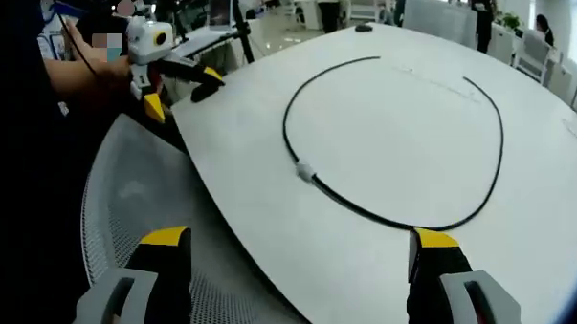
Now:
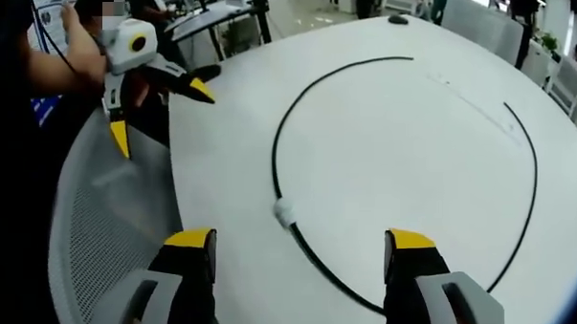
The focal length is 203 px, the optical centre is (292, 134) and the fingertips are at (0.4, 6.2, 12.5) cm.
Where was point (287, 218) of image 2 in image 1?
[308, 171]
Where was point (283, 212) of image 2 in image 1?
[304, 167]
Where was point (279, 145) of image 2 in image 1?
[287, 130]
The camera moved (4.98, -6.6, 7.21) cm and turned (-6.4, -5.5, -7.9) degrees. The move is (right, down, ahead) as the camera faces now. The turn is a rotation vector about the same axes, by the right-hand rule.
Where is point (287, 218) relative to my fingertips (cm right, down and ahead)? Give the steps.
Same point in image 1: (308, 171)
Lens distortion: small
Corrected for the turn = (308, 171) rotated by (6.4, 5.5, 7.9) degrees = (324, 151)
Shift in y = 151 - 218 = -67 px
Pixels from centre = 151 - 134 = 17 px
Depth = (focal length * move down - pixels from centre * move ahead) / shift = (203 * (-6.6) - 17 * 7.21) / (-67) = (-1339.8 - 122.57) / (-67) = -1462.37 / (-67) = 21.8 cm
Right of the camera ~ -0.5 cm
Down from the camera ~ 9.6 cm
From the fingertips = (right, down, depth) - fingertips = (-0.5, 9.6, 21.8) - (0.4, 6.2, 12.5) = (-0.9, 3.4, 9.3) cm
Would closing now pinch that exact spot? no
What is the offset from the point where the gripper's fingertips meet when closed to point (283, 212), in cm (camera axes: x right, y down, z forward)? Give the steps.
Same point in image 1: (304, 167)
Lens distortion: small
Corrected for the turn = (304, 167) rotated by (6.4, 5.5, 7.9) degrees = (320, 147)
Shift in y = 147 - 212 = -65 px
Pixels from centre = 147 - 134 = 13 px
Depth = (focal length * move down - pixels from centre * move ahead) / shift = (203 * (-6.6) - 13 * 7.21) / (-65) = (-1339.8 - 93.73) / (-65) = -1433.53 / (-65) = 22.1 cm
Right of the camera ~ -1.0 cm
Down from the camera ~ 8.9 cm
From the fingertips = (right, down, depth) - fingertips = (-1.0, 8.9, 22.1) - (0.4, 6.2, 12.5) = (-1.4, 2.7, 9.6) cm
Would closing now pinch that exact spot? no
